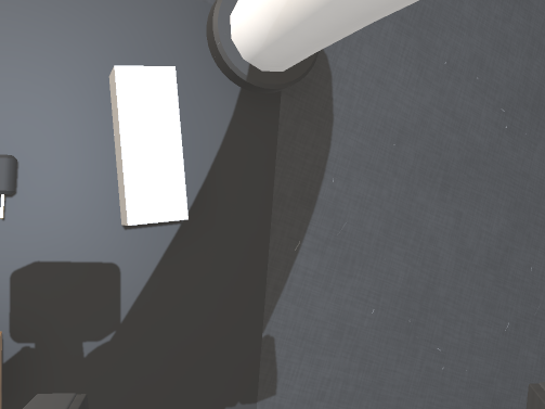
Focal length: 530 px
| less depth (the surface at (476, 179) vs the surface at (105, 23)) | the surface at (105, 23) |
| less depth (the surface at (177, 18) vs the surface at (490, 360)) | the surface at (177, 18) |
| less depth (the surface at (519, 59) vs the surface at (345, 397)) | the surface at (345, 397) |
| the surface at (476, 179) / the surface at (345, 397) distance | 23.6 cm |
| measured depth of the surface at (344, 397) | 44.8 cm |
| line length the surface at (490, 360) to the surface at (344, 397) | 16.1 cm |
